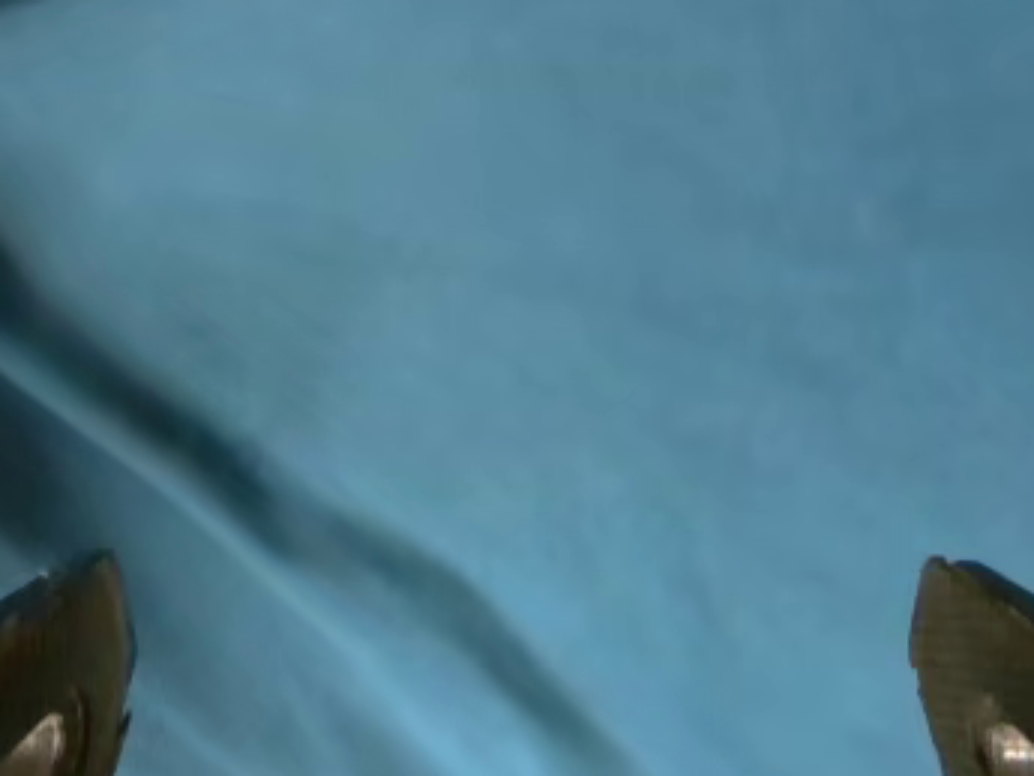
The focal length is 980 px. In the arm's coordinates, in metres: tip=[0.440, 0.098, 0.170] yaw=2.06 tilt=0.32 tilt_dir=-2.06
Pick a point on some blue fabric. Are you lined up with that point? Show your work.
Blue fabric: at (442, 148)
Spot straight below the gripper: (664, 267)
Offset right in the picture ≈ -0.064 m
Offset up in the picture ≈ 0.032 m
Picture right, in the arm's axes = (cos(yaw), sin(yaw)) = (cos(2.06), sin(2.06)) = (-0.470, 0.883)
Picture up, in the arm's axes = (-sin(yaw), cos(yaw)) = (-0.883, -0.470)
Move = offset right · picture right + offset up · picture up = -0.064 · (-0.470, 0.883) + 0.032 · (-0.883, -0.470) = (0.002, -0.072) m
New position = tip + move = (0.440, 0.098) + (0.002, -0.072) = (0.442, 0.026) m
Length of the move = √(0.002² + (-0.072)²) = 0.072 m
Lined up (within 0.02 m)? 0.072 ≥ 0.02, so no
